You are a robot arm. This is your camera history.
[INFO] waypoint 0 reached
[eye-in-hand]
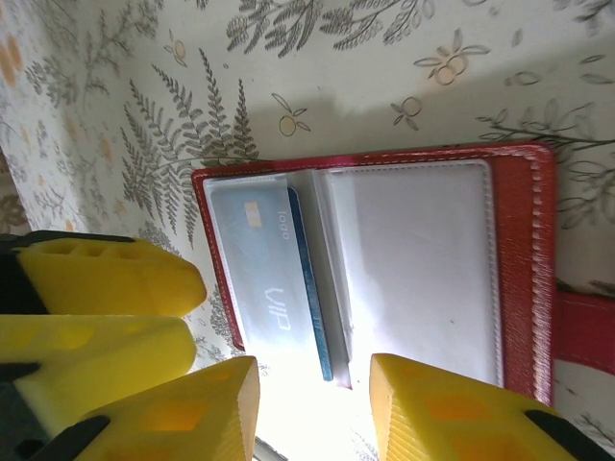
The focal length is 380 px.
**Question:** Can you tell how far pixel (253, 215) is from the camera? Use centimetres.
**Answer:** 15.9 centimetres

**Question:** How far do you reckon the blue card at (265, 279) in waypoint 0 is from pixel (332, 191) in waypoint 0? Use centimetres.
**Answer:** 5.6 centimetres

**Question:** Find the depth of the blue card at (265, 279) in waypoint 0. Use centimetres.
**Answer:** 16.7 centimetres

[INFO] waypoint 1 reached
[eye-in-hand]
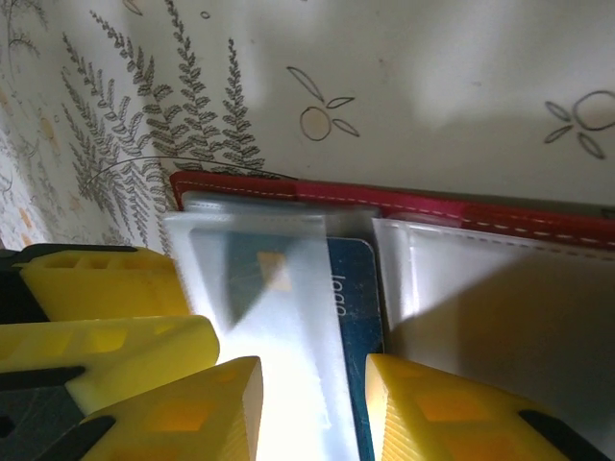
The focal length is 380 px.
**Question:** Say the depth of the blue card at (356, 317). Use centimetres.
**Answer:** 9.2 centimetres

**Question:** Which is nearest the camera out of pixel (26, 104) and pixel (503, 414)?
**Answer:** pixel (503, 414)

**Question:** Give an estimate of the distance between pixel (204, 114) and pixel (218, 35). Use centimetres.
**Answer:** 2.4 centimetres

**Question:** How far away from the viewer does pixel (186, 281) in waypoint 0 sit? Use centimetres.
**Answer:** 13.9 centimetres

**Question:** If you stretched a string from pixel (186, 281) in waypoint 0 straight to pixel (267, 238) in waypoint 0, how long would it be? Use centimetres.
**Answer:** 3.7 centimetres

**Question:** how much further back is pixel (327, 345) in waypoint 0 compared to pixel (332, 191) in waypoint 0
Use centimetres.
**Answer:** 2.3 centimetres

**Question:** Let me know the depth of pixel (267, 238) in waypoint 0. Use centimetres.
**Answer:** 15.8 centimetres

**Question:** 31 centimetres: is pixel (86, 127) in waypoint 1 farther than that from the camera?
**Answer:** no

